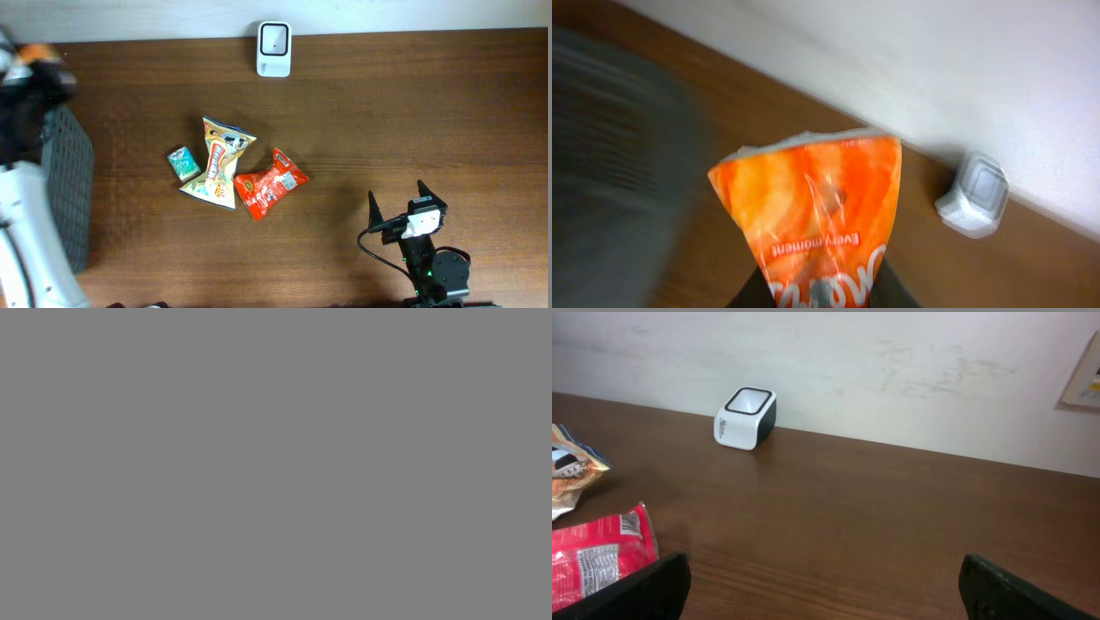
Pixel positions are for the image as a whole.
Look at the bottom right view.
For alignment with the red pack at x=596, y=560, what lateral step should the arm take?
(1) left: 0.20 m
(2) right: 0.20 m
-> 1
